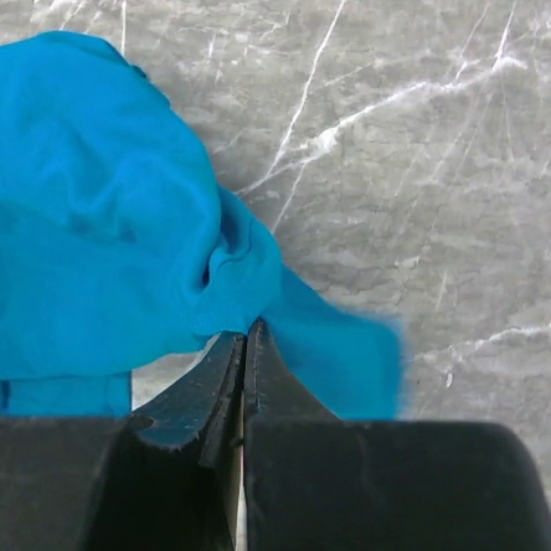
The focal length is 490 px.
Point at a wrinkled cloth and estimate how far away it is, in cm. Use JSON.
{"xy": [63, 245], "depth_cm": 30.4}
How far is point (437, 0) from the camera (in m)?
0.348
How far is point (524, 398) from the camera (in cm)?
32.9
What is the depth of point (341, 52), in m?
0.347
